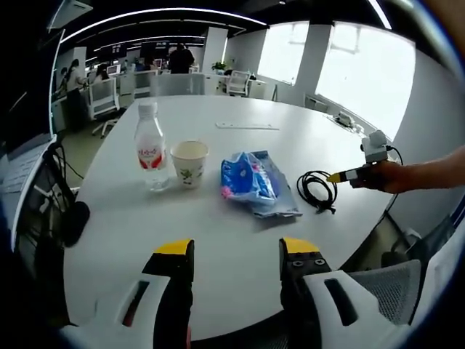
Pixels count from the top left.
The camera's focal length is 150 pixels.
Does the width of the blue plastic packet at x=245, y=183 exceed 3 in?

yes

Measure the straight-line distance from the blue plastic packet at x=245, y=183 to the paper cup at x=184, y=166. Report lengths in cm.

12.3 cm

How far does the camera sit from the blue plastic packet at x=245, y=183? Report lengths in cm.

30.7 cm

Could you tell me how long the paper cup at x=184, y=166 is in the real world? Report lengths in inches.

3.7 in

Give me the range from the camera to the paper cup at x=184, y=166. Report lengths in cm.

26.6 cm

